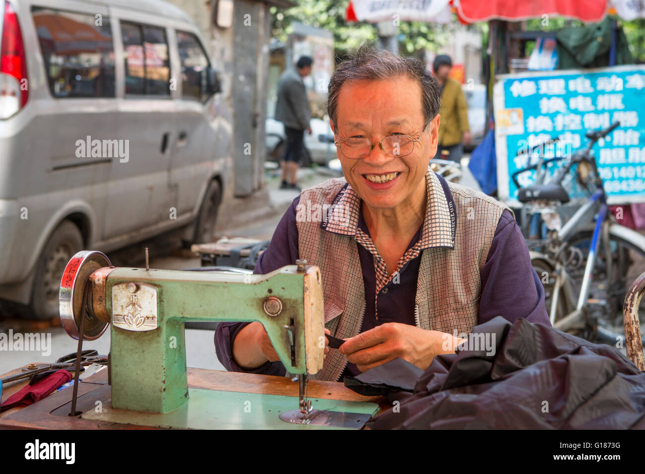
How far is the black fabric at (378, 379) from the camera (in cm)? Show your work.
Endpoints: (344, 384), (424, 371)
True size ≈ 17.5 cm
Size in pixels = √((424 − 344)² + (384 − 371)²) = 81 px
Focal length ≈ 700 px
Depth = focal length × true size / size in pixels = 700 × 17.5 / 81 = 151.2 cm
